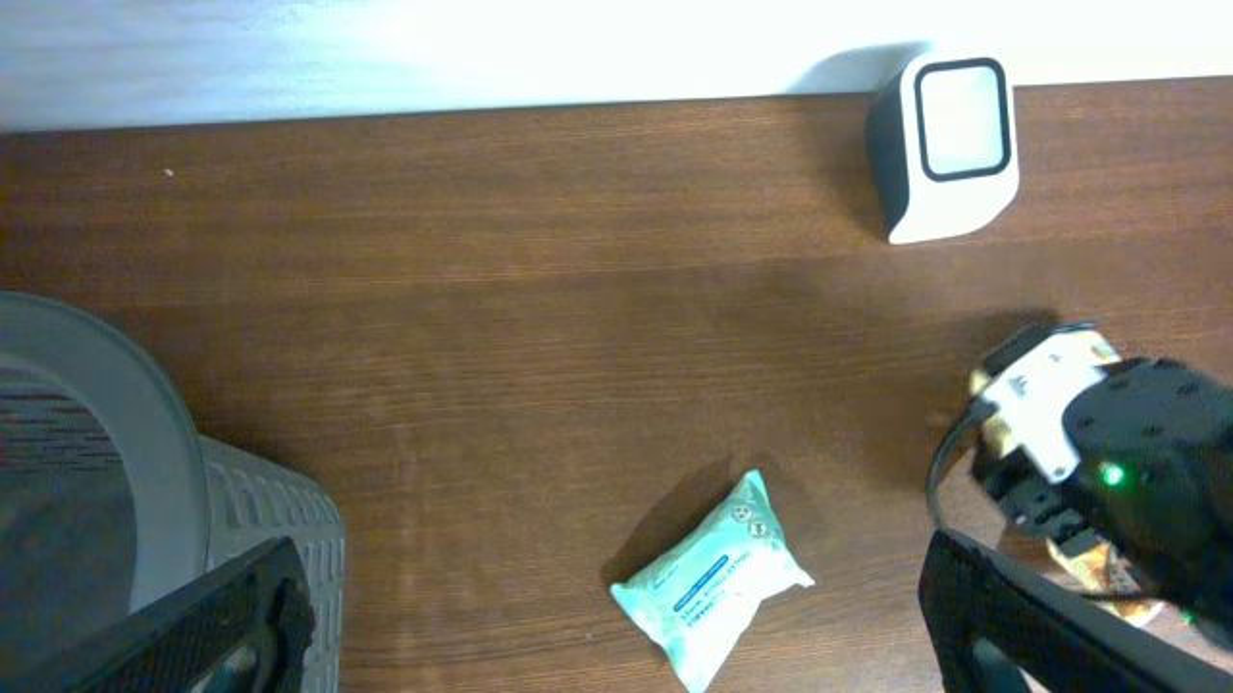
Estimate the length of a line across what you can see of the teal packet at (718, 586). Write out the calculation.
True span: about 11.2 cm
Edge pixels: (654, 640), (783, 533)
Span in the image = sqrt((783 - 654)^2 + (640 - 533)^2) = 168 px
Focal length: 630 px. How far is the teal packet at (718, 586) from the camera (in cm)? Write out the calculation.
Depth = focal length * true span / span in the image = 630 * 11.2 / 168 = 42.0 cm
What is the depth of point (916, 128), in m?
0.452
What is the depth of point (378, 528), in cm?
43.8
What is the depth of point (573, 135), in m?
0.515
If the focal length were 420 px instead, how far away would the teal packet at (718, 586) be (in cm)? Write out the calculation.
Depth = focal length * true span / span in the image = 420 * 11.2 / 168 = 28.0 cm
